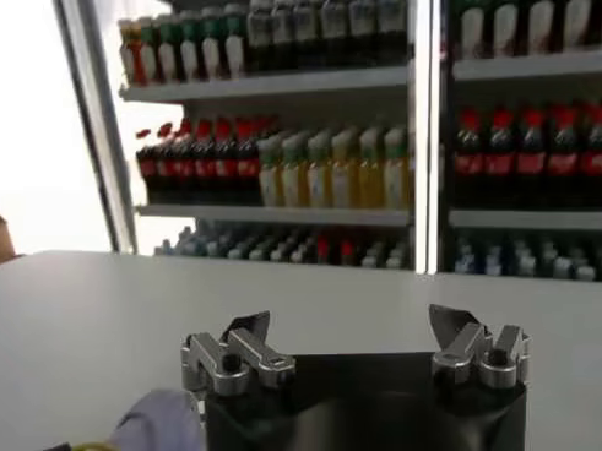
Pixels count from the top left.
**I want the one farther from the camera, pixel x=592, y=390 or pixel x=47, y=112.**
pixel x=47, y=112

**farther from camera: pixel x=58, y=354 than pixel x=110, y=409? (yes/no)**
Yes.

**Where along the depth axis is pixel x=91, y=390, counting from the camera? [inches] Just the number.**
12.7

**Check: pixel x=323, y=321 nearer than 10 inches to camera? (yes/no)**
No.

**What is the direct line distance between pixel x=592, y=390 and pixel x=110, y=409? [inches] Just the number.**
13.3

**How far are pixel x=327, y=325 and pixel x=47, y=112 from each other? [inches] Just the number.**
81.0

**How far would I have to move to get from pixel x=91, y=390 to pixel x=323, y=321 in a straight line? [inches] Just the number.**
7.4

